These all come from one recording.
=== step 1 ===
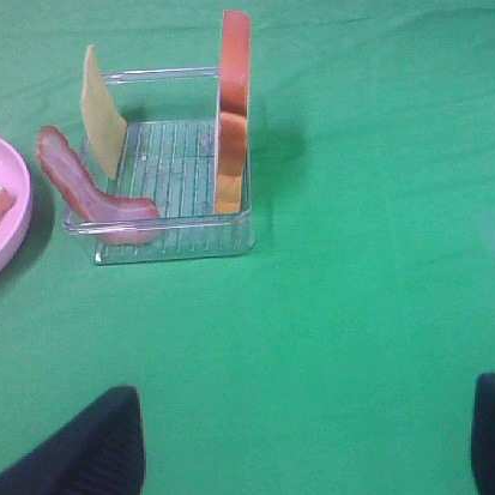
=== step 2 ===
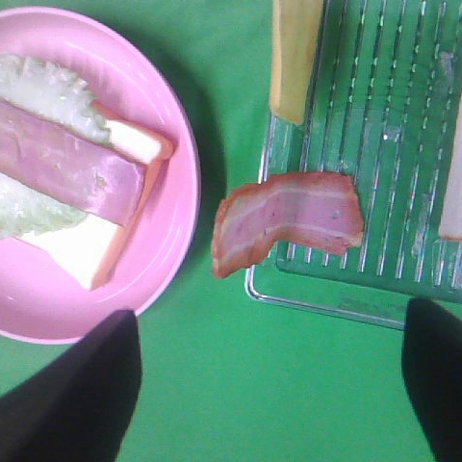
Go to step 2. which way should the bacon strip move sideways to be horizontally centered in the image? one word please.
left
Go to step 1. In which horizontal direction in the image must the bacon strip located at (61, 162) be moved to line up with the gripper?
right
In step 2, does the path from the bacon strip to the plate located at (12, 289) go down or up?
down
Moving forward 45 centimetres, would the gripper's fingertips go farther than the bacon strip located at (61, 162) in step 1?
yep
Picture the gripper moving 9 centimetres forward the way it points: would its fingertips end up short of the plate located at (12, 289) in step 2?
yep
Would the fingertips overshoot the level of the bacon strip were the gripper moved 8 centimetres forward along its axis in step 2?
nope
